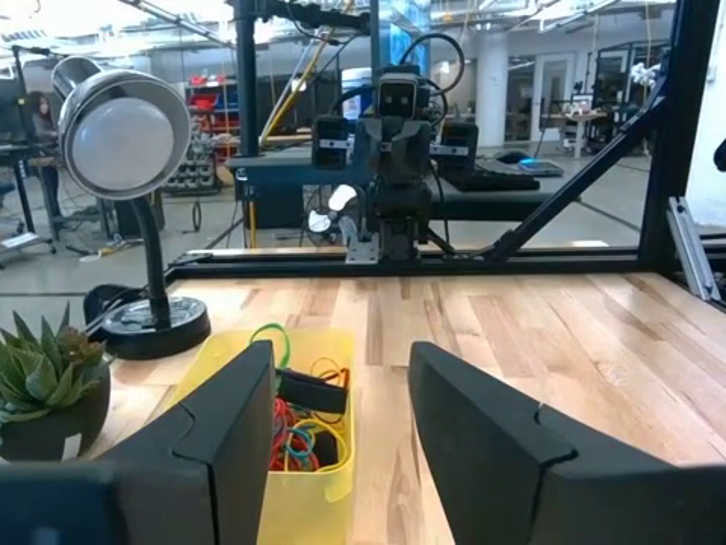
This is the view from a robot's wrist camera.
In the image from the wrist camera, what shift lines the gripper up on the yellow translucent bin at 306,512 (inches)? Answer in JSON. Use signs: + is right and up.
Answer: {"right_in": -0.3, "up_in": -6.2}
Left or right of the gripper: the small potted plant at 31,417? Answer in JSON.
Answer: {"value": "left"}
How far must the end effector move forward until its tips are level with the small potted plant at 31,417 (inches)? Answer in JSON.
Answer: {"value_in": 7.4}
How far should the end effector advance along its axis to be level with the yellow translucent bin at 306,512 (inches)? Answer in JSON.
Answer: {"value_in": 4.4}
